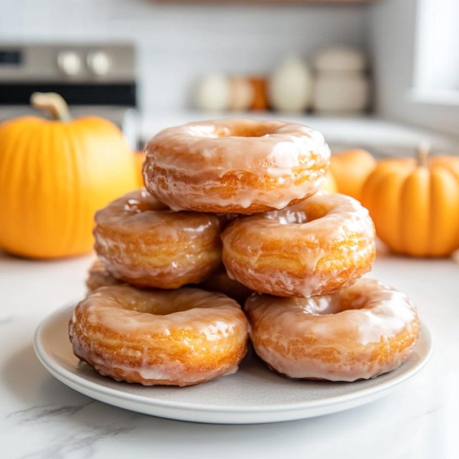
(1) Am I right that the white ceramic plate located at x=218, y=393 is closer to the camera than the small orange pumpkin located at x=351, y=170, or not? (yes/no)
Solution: Yes.
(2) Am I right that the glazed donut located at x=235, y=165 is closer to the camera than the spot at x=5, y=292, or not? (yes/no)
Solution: Yes.
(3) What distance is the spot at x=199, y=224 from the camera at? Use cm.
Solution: 55.4 cm, roughly.
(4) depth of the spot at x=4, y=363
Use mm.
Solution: 564 mm, roughly.
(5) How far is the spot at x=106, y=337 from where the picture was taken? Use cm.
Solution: Looks like 50.4 cm.
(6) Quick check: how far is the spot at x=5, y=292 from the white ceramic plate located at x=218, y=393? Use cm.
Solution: About 27.5 cm apart.
